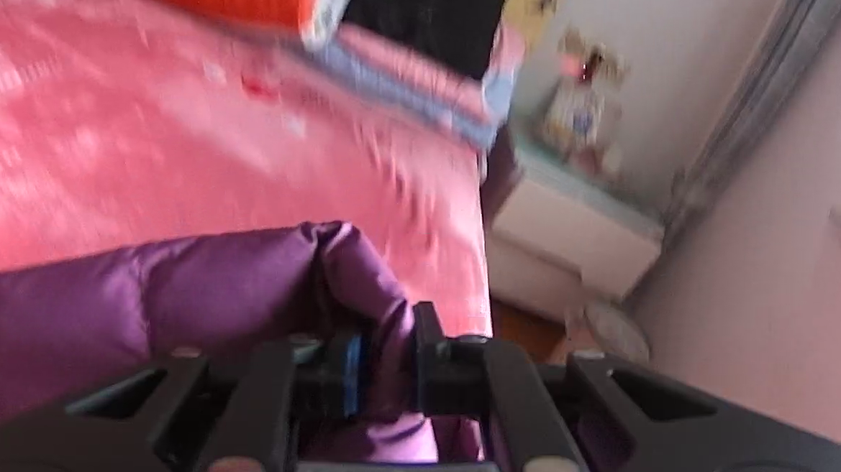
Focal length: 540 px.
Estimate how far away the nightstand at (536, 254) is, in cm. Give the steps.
Real size ≈ 40.4 cm
Opposite edges: (504, 300), (590, 178)
Size in the image = √((590 - 504)² + (300 - 178)²) = 149 px
Depth = focal length · real size / size in the image = 540 · 40.4 / 149 = 146.4 cm
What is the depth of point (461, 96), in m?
1.162
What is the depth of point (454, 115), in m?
1.183
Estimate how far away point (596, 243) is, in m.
1.334
